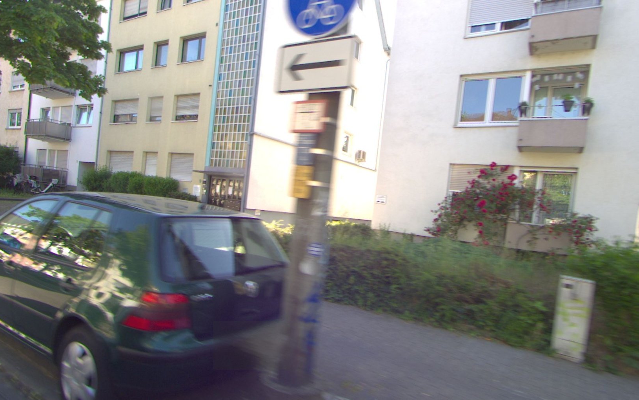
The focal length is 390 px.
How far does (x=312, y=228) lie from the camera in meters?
2.49

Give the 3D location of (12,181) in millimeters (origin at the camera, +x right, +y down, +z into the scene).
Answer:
(-21122, -1192, 26958)

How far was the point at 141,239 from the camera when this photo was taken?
2.46 meters

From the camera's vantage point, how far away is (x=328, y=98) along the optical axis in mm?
2517

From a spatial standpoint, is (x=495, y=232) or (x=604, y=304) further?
(x=495, y=232)

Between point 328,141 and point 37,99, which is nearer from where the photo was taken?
point 328,141

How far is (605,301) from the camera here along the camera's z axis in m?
4.61

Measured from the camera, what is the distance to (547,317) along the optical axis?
16.3ft

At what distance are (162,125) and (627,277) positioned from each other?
19.8 m

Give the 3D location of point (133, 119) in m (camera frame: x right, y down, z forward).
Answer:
(-10.27, -4.24, 21.77)

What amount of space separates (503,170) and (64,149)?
2586cm

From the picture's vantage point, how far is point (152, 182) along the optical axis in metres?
18.0

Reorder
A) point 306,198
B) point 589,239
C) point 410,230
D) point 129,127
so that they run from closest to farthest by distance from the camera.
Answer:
point 306,198, point 589,239, point 410,230, point 129,127

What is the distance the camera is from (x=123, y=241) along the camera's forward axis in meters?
2.59

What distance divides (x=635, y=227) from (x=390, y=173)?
7.10 meters

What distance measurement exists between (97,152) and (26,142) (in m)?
9.67

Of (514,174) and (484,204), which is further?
(514,174)

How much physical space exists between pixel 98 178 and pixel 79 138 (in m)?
5.23

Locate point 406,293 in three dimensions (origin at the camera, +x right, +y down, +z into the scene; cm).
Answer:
(133, 136, 580)

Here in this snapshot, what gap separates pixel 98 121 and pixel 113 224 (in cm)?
2414

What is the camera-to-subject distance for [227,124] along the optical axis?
17.4m

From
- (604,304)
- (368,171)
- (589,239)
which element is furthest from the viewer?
(368,171)

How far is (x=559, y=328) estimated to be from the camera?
4.59m
